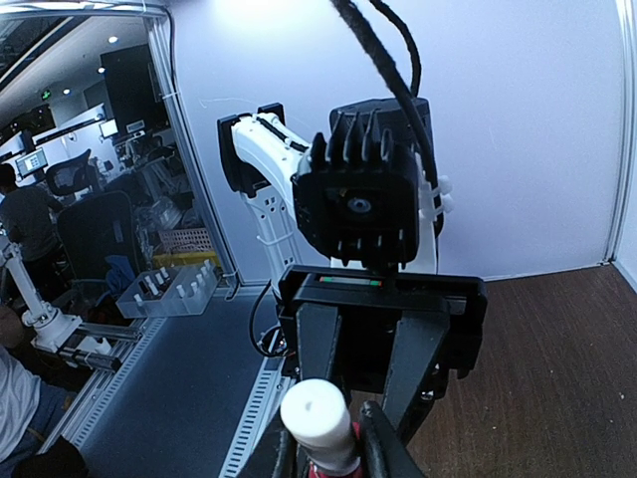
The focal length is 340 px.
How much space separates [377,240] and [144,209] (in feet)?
3.50

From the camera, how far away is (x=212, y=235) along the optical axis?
817 millimetres

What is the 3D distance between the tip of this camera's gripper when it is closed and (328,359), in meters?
0.03

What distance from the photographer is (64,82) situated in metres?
2.30

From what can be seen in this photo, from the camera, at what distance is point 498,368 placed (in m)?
0.50

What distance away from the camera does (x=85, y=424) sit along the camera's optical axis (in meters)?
0.52

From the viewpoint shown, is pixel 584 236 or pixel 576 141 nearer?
pixel 576 141

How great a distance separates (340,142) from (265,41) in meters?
0.63

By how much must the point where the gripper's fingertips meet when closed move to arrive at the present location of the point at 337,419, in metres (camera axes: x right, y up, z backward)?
(0.001, 0.016, 0.028)

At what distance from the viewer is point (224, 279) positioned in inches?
36.63

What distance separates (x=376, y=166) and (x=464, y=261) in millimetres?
737

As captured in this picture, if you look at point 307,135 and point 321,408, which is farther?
point 307,135

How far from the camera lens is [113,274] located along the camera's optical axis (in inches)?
50.88

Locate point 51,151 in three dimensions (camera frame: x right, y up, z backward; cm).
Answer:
(-259.6, 80.9, -242.6)

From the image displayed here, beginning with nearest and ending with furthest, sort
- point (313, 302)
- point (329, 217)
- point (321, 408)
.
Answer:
point (321, 408), point (329, 217), point (313, 302)

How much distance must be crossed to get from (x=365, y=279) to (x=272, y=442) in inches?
3.90

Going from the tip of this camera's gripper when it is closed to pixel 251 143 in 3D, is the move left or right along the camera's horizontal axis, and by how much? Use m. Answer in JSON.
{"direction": "left", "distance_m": 0.088}

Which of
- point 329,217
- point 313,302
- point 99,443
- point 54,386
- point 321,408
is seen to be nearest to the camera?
point 321,408

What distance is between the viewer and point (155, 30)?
582 mm

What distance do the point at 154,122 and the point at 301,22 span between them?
0.47 metres

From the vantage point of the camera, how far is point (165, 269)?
0.97 m

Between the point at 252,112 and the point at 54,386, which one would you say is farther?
the point at 54,386

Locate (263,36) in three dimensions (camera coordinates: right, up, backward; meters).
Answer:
(-0.119, 0.398, -0.585)

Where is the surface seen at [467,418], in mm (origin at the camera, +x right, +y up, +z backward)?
(222, -280, -436)

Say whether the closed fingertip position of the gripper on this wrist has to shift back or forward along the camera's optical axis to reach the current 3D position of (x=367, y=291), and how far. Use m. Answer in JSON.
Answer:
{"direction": "forward", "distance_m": 0.056}

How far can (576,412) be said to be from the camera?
37.1cm

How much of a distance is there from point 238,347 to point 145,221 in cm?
56.7
